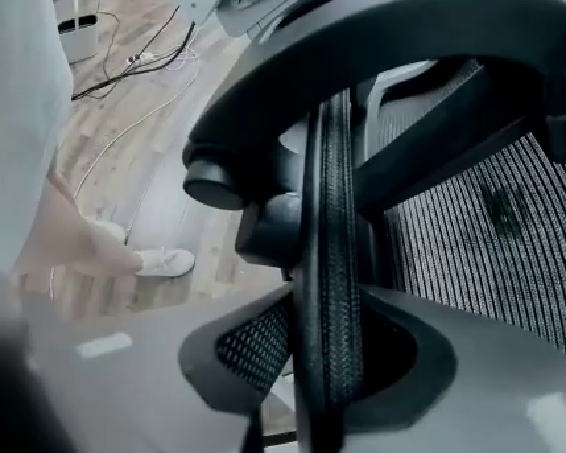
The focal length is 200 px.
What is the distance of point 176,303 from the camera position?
34.97 inches

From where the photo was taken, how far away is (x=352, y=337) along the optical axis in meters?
0.081

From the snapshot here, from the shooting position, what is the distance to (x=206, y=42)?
49.26 inches

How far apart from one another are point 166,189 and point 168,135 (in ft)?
1.084

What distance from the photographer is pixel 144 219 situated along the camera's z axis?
2.960 ft

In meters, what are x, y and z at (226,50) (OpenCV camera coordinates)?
(-0.567, -1.459, 1.319)

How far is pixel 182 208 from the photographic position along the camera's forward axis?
0.993 meters

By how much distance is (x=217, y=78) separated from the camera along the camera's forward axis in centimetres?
123.3

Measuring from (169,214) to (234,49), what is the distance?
1.531m

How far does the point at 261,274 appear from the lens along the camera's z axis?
108.6 centimetres

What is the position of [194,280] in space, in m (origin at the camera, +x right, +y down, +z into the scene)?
(-0.422, 0.261, 0.946)

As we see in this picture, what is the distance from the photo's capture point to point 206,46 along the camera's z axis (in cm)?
124.6

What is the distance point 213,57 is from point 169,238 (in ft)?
4.642

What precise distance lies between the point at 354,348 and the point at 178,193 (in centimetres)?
110.0

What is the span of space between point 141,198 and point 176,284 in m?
0.438

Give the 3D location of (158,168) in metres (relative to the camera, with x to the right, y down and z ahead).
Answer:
(-0.665, -0.280, 0.973)

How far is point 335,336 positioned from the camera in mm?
83
